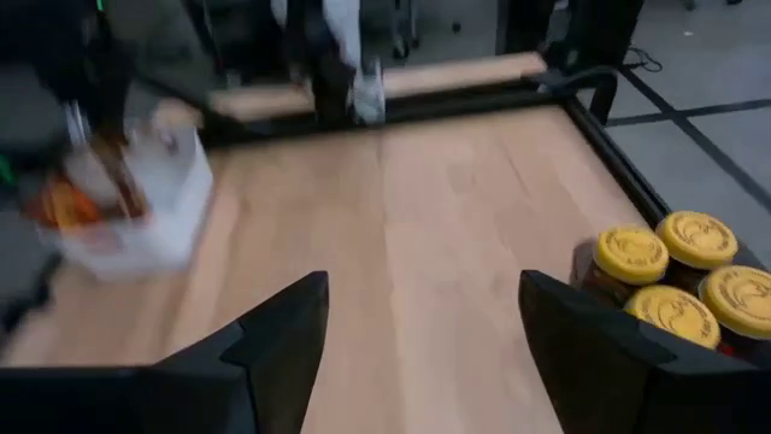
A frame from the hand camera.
tool tip to the yellow jars at [675, 315] ... 23 cm
